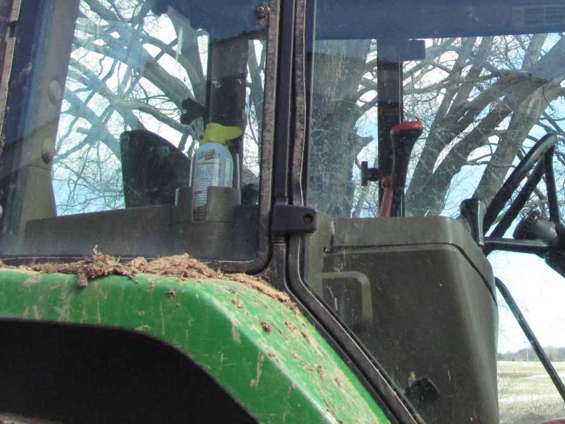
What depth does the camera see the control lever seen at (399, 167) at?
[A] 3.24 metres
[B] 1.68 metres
A

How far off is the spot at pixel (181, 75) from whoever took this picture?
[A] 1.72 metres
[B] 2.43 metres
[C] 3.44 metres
C

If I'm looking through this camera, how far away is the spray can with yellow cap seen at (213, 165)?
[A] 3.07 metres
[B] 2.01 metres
A

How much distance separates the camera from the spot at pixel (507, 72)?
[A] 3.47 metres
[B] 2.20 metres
A

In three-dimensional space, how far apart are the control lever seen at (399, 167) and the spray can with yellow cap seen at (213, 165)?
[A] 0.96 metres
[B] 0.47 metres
B

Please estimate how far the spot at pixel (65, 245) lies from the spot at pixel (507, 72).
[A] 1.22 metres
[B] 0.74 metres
A

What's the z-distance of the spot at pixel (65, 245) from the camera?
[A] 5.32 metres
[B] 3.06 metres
B

